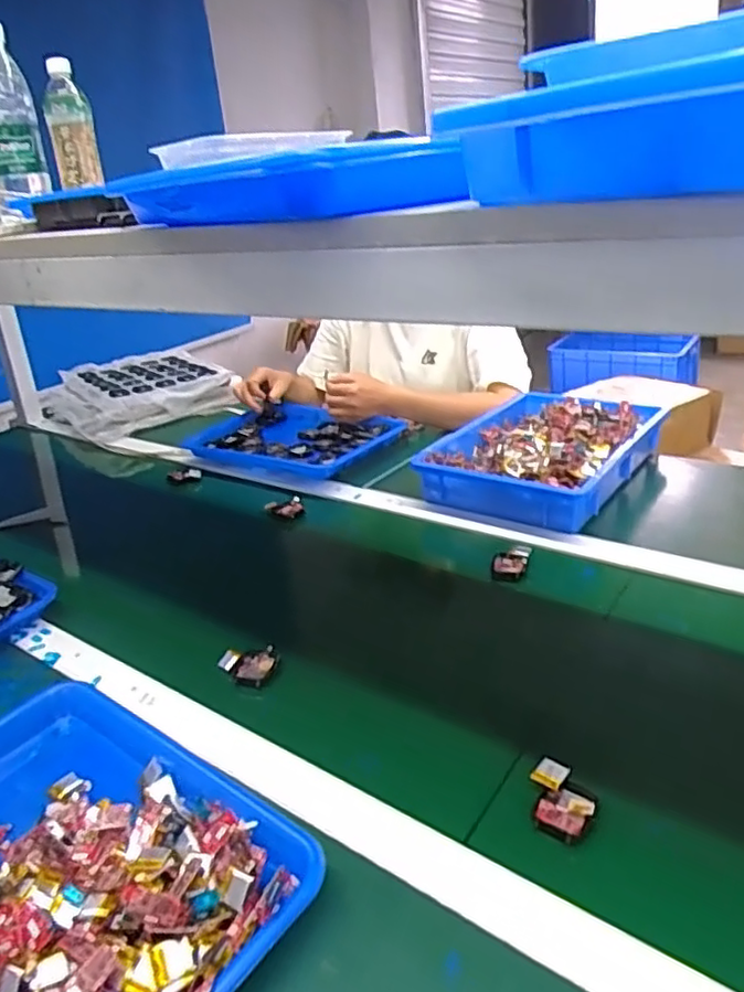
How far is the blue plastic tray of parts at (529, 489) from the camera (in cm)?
102.9
